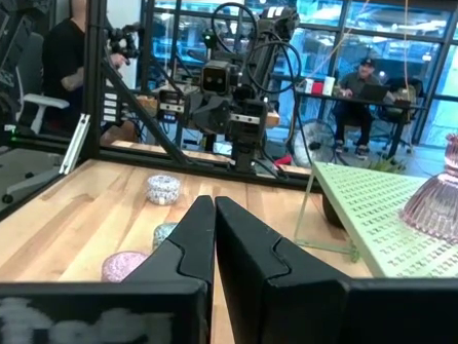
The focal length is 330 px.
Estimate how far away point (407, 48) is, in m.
3.869
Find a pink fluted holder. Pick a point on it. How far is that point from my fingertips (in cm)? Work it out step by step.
Where the fingertips would meet: at (220, 214), depth ≈ 10.9 cm
Pink fluted holder: at (442, 211), depth ≈ 30.9 cm
Ahead = object depth − fingertip depth = 30.9 − 10.9 = 20.0 cm
Right of the fingertips ≈ 22.8 cm
Down from the fingertips ≈ 3.1 cm
Straight-line distance = √(ahead² + right² + down²) = √(20.0² + 22.8² + 3.1²) = 30.5 cm
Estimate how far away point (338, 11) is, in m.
3.814
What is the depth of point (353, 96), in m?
3.590
